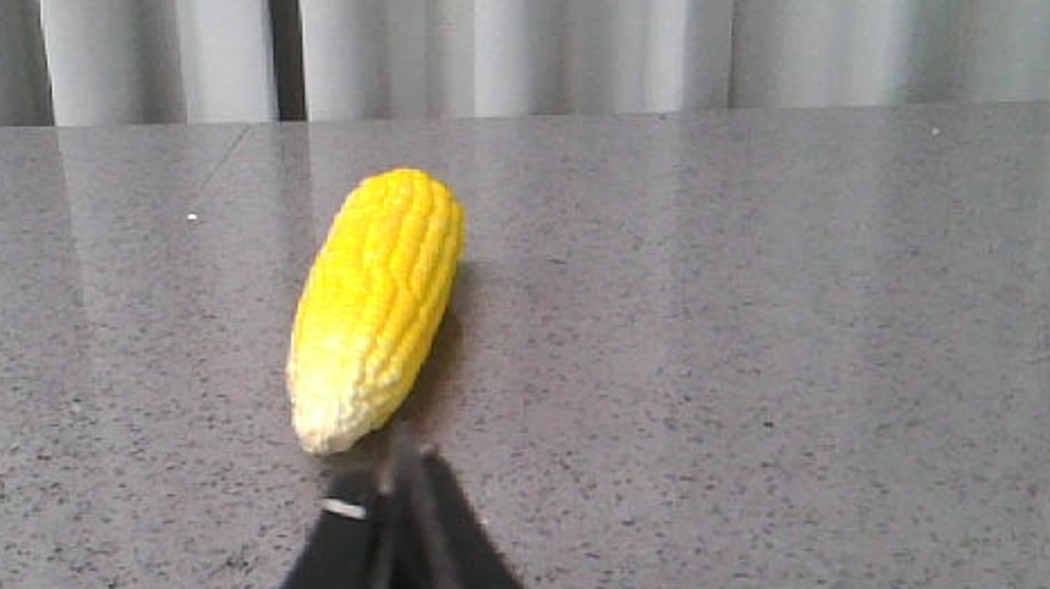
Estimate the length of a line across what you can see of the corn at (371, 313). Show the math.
Actual size: about 4.8 cm
Edge pixels: (303, 286), (437, 340)
Size in the image = sqrt((437 - 303)^2 + (340 - 286)^2) = 144 px
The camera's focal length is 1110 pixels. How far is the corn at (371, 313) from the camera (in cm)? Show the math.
Depth = focal length * actual size / size in the image = 1110 * 4.8 / 144 = 37.0 cm
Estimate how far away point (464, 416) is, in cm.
35.7
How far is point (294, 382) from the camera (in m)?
0.327
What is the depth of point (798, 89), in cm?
74.6
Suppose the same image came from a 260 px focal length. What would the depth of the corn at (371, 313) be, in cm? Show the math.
Depth = focal length * actual size / size in the image = 260 * 4.8 / 144 = 8.7 cm
